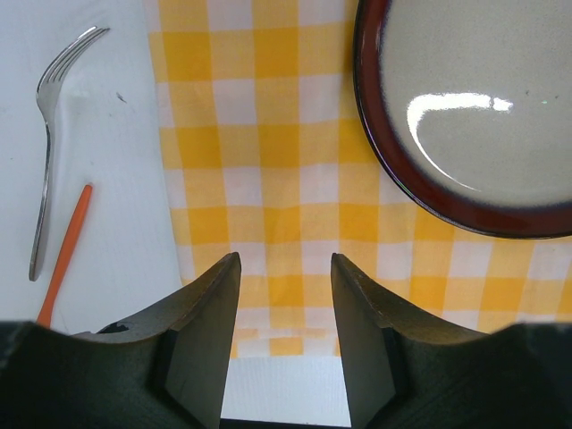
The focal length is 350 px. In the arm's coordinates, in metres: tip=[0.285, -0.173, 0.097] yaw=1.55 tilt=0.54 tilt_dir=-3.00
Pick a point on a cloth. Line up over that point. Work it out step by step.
Cloth: pixel (277, 180)
Going straight down, the gripper lands at: (297, 206)
Error right in the image ≈ -0.012 m
Error up in the image ≈ 0.016 m
Image right, in the arm's axes = (cos(yaw), sin(yaw)) = (cos(1.55), sin(1.55)) = (0.021, 1.000)
Image up, in the arm's axes = (-sin(yaw), cos(yaw)) = (-1.000, 0.021)
Move = error right * image right + error up * image up = -0.012 * (0.021, 1.000) + 0.016 * (-1.000, 0.021) = (-0.016, -0.012) m
New position = tip + move = (0.285, -0.173) + (-0.016, -0.012) = (0.269, -0.185) m
Length of the move = sqrt((-0.016)^2 + (-0.012)^2) = 0.02000 m
Lined up before moving (within 0.02 m)? 0.02000 >= 0.02, so no
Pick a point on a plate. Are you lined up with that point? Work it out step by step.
Plate: pixel (463, 87)
Going straight down, the gripper lands at: (297, 206)
Error right in the image ≈ 0.088 m
Error up in the image ≈ 0.069 m
Image right, in the arm's axes = (cos(yaw), sin(yaw)) = (cos(1.55), sin(1.55)) = (0.021, 1.000)
Image up, in the arm's axes = (-sin(yaw), cos(yaw)) = (-1.000, 0.021)
Move = error right * image right + error up * image up = 0.088 * (0.021, 1.000) + 0.069 * (-1.000, 0.021) = (-0.067, 0.089) m
New position = tip + move = (0.285, -0.173) + (-0.067, 0.089) = (0.218, -0.084) m
Length of the move = sqrt((-0.067)^2 + 0.089^2) = 0.111 m
Lined up (within 0.02 m)? 0.111 >= 0.02, so no
